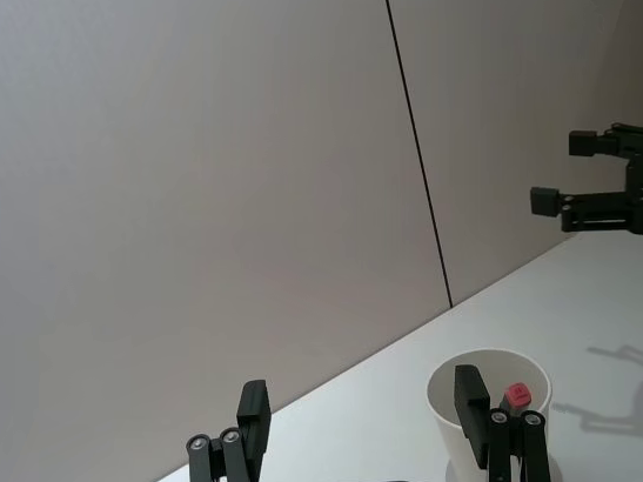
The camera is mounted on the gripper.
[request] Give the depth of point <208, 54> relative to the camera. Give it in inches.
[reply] 16.8 in
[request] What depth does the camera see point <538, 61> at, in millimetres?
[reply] 599 mm
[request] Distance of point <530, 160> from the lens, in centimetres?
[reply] 63.6 cm
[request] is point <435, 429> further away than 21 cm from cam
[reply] yep
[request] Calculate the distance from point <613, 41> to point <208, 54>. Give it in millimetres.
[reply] 583 mm
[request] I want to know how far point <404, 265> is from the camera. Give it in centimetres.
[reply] 58.2 cm
